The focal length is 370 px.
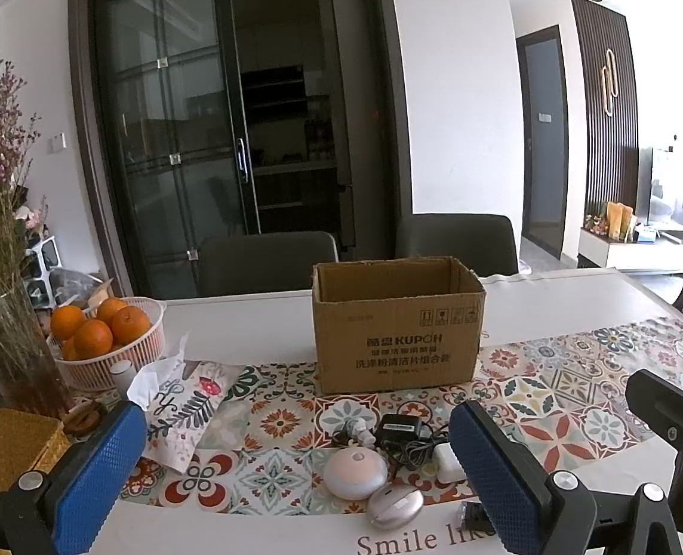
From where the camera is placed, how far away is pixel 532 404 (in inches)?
18.32

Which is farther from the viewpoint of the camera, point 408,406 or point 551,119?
point 551,119

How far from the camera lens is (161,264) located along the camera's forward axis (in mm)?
1820

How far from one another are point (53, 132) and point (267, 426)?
75.04 inches

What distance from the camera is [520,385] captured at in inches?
20.01

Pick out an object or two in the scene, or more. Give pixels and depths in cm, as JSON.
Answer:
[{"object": "dried-flower vase", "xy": [8, 353], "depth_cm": 34.7}, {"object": "basket", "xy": [110, 339], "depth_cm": 52.5}]

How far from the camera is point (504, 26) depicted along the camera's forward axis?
134.4 centimetres

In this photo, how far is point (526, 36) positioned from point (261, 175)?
304.8 cm

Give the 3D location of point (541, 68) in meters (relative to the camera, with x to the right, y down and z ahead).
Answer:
(2.049, -2.075, 2.827)

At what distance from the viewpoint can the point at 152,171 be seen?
162.4 centimetres

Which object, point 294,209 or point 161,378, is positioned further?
point 294,209

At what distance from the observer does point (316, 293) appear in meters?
0.501

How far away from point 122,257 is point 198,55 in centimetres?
113.0

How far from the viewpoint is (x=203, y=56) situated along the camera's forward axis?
56.21 inches

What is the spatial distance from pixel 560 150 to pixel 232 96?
9.935 ft

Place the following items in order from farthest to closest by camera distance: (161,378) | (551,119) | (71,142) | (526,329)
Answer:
(551,119)
(71,142)
(526,329)
(161,378)

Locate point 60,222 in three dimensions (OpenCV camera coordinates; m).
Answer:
(-1.501, -0.329, 1.542)

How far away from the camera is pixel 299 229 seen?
3540 mm
